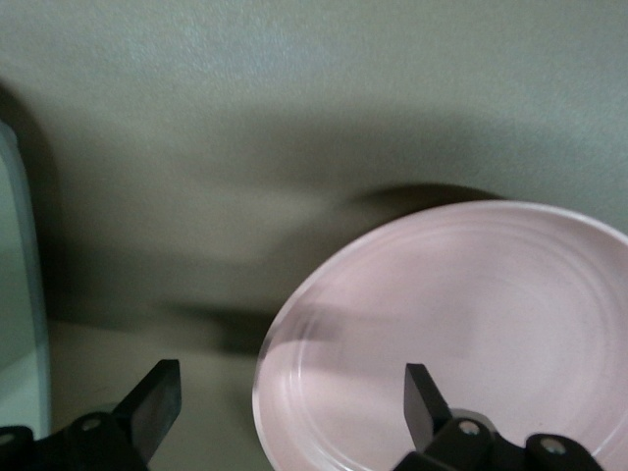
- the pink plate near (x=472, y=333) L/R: right
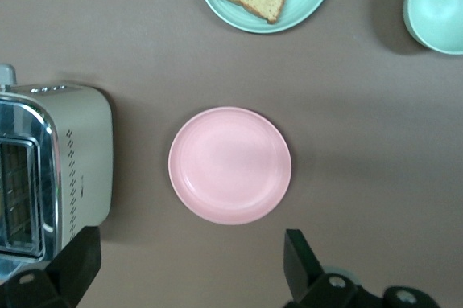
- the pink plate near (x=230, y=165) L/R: right
